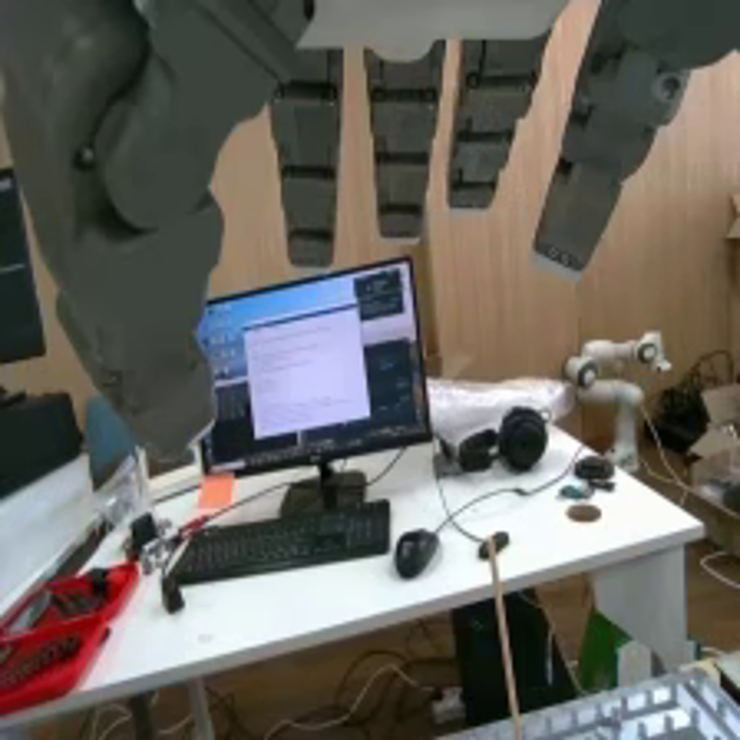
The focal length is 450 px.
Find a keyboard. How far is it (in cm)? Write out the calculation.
Location: (365, 530)
Endpoints: (177, 562), (389, 526)
Span in pixels = sqrt((389 - 177)^2 + (562 - 526)^2) = 215 px
Actual span: about 43.8 cm
Depth = focal length * actual span / span in pixels = 450 * 43.8 / 215 = 91.7 cm
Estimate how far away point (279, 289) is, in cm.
106.1
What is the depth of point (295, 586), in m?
0.81
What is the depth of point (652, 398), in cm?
294.9
